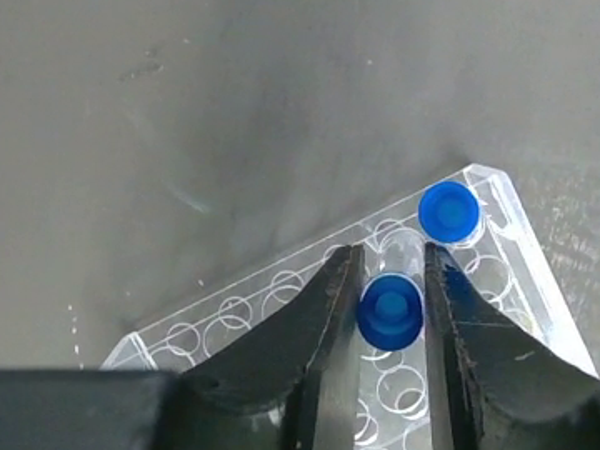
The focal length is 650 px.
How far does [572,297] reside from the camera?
0.743 ft

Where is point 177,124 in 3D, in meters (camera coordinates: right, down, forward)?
(-0.039, -0.033, 0.216)

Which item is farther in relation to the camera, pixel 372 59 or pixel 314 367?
pixel 372 59

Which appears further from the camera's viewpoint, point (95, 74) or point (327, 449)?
point (95, 74)

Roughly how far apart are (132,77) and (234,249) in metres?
0.064

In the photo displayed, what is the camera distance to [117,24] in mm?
210

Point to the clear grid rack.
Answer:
(504, 280)

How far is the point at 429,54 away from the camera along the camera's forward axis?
21.2cm

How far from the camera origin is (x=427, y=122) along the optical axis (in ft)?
0.708

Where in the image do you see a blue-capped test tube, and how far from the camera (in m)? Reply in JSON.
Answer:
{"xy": [390, 312], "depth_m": 0.134}

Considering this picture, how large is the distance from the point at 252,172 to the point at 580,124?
4.52 inches

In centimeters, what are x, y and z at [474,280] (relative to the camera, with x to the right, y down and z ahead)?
(6.0, 1.9, 22.1)

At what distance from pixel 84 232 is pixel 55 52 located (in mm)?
58

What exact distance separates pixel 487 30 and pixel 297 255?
0.100m

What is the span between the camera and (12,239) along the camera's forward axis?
0.222 m

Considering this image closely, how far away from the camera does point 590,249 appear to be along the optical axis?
223 millimetres

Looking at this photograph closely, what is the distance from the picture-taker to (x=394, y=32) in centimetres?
21.1

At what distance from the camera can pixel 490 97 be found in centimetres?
21.4

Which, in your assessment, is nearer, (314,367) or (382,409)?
(314,367)
